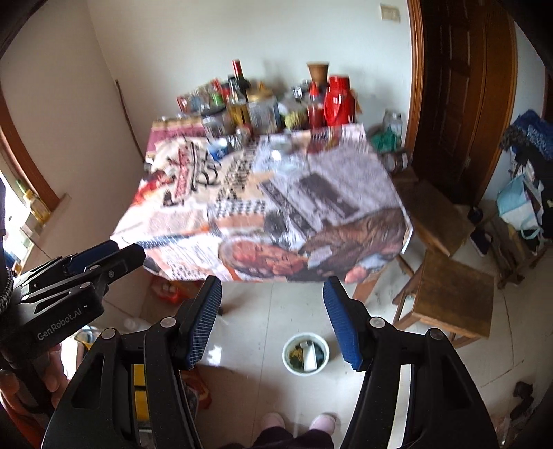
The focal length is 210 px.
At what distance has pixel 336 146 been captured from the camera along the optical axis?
582 mm

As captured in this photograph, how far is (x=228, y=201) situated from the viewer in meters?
0.499

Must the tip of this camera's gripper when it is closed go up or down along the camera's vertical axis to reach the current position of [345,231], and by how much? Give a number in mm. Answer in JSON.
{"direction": "up", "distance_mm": 30}

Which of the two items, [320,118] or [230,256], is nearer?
[230,256]

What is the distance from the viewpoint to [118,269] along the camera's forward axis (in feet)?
0.384

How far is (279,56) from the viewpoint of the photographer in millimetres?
710

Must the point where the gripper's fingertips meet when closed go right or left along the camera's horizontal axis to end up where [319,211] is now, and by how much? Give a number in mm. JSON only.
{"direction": "right", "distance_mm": 98}

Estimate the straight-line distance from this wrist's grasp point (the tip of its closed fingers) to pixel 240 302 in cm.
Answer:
104.9

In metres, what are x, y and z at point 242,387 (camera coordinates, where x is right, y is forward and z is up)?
(-0.134, 0.799, -0.753)

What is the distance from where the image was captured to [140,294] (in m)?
1.044

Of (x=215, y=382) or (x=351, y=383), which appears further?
(x=215, y=382)

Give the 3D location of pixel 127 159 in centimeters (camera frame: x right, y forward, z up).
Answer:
(-82.7, 98.7, 40.2)

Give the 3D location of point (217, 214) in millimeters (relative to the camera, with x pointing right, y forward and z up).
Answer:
(-120, 478, 32)

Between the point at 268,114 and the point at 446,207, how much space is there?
0.820 meters

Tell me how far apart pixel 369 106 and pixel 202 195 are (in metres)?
0.880

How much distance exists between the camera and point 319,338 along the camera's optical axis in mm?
746

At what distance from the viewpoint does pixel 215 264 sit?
51.2cm

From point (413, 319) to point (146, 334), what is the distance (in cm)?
70.5

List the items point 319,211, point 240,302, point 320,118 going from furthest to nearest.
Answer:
1. point 240,302
2. point 320,118
3. point 319,211

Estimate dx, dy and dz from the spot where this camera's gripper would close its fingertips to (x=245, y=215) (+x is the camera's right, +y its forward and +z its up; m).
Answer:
(-0.055, 0.329, 0.065)

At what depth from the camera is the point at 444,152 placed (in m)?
1.321

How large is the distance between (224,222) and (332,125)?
468 millimetres

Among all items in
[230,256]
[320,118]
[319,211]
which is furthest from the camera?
[320,118]

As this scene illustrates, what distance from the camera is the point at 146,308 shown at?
3.439ft

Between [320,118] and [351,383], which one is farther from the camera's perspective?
[351,383]

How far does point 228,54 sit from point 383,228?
944 mm

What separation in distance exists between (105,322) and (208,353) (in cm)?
56.2
